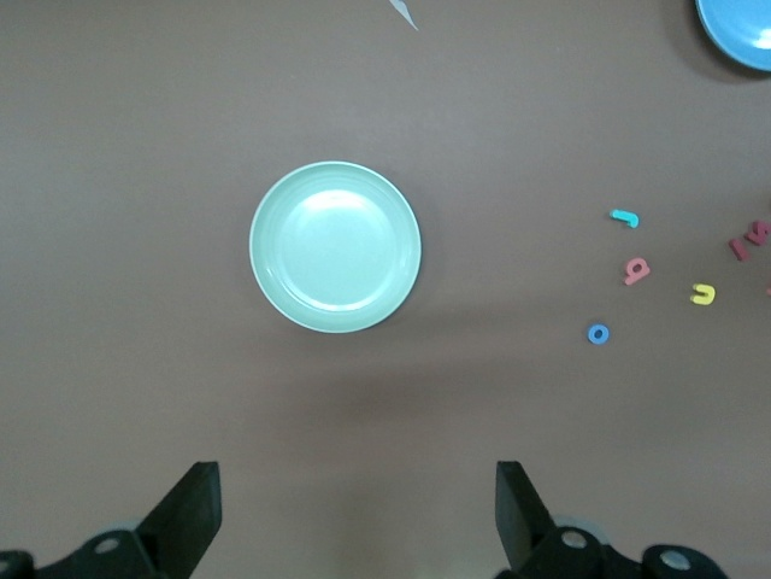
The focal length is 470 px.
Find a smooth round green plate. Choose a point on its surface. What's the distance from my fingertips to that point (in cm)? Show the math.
Where the fingertips would meet: pixel (359, 471), depth ≈ 16.4 cm
Smooth round green plate: pixel (335, 234), depth ≈ 55.6 cm
Forward = object depth - fingertip depth = 55.6 - 16.4 = 39.2 cm
Right of the fingertips ≈ -5.4 cm
Down from the fingertips ≈ -13.4 cm
Distance = √(forward² + right² + down²) = √(39.2² + (-5.4)² + (-13.4)²) = 41.8 cm
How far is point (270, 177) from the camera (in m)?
0.549
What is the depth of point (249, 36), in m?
0.523
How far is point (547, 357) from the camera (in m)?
0.582
